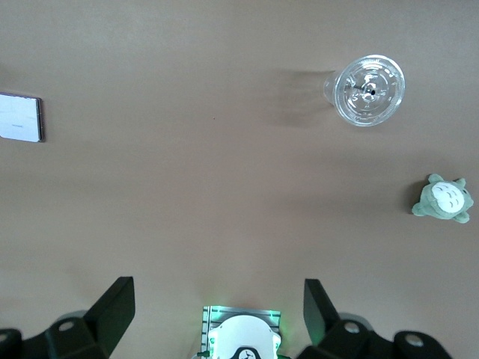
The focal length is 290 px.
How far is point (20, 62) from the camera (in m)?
0.533
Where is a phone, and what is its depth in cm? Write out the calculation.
Position in the image: (20, 118)
Edge pixels: (22, 96), (22, 140)
Size in the image = 140 − 96 = 44 px
Real size ≈ 8.7 cm
Depth = focal length × real size / size in the image = 290 × 8.7 / 44 = 57.3 cm
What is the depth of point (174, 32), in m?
0.514
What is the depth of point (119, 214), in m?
0.642
